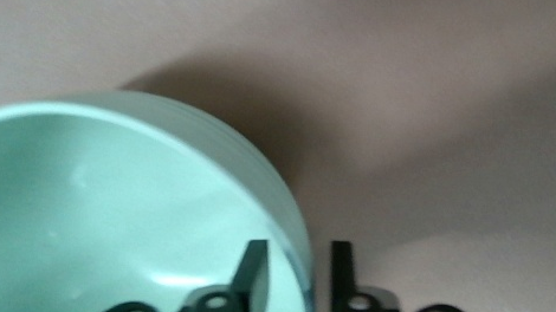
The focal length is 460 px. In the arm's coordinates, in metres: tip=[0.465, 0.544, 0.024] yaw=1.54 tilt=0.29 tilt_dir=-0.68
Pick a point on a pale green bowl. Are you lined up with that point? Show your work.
Pale green bowl: pixel (96, 201)
Where the gripper would land: (318, 219)
Gap right in the picture ≈ -0.091 m
Gap up in the picture ≈ 0.008 m
Picture right, in the arm's axes = (cos(yaw), sin(yaw)) = (cos(1.54), sin(1.54)) = (0.031, 1.000)
Picture up, in the arm's axes = (-sin(yaw), cos(yaw)) = (-1.000, 0.031)
Move = gap right × picture right + gap up × picture up = -0.091 × (0.031, 1.000) + 0.008 × (-1.000, 0.031) = (-0.011, -0.091) m
New position = tip + move = (0.465, 0.544) + (-0.011, -0.091) = (0.454, 0.453) m
Length of the move = √((-0.011)² + (-0.091)²) = 0.092 m
Lined up (within 0.02 m)? 0.092 ≥ 0.02, so no
